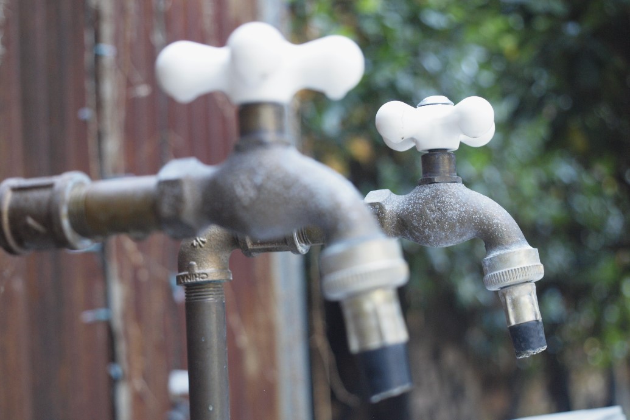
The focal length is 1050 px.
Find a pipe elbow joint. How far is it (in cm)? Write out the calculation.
Location: (206, 257)
Opposite edges: (177, 283), (232, 234)
Apparent size = sqrt((232 - 177)^2 + (283 - 234)^2) = 74 px
Real size: about 3.5 cm
Distance = focal length * real size / apparent size = 1050 * 3.5 / 74 = 49.7 cm
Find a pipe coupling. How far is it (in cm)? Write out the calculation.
Location: (362, 267)
Opposite edges: (322, 275), (403, 259)
Apparent size = sqrt((403 - 322)^2 + (275 - 259)^2) = 83 px
Real size: about 3.0 cm
Distance = focal length * real size / apparent size = 1050 * 3.0 / 83 = 38.0 cm
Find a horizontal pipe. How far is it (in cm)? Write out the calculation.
Location: (116, 207)
Opposite edges: (70, 215), (156, 201)
Apparent size = sqrt((156 - 70)^2 + (215 - 201)^2) = 87 px
Real size: about 3.7 cm
Distance = focal length * real size / apparent size = 1050 * 3.7 / 87 = 44.7 cm
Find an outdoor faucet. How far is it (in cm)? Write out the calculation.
Location: (459, 206)
Opposite edges: (400, 102), (540, 349)
Apparent size = sqrt((540 - 400)^2 + (349 - 102)^2) = 284 px
Real size: about 13.5 cm
Distance = focal length * real size / apparent size = 1050 * 13.5 / 284 = 49.9 cm
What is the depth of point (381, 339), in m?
0.376
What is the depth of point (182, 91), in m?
0.413
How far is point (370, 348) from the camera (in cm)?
37.7
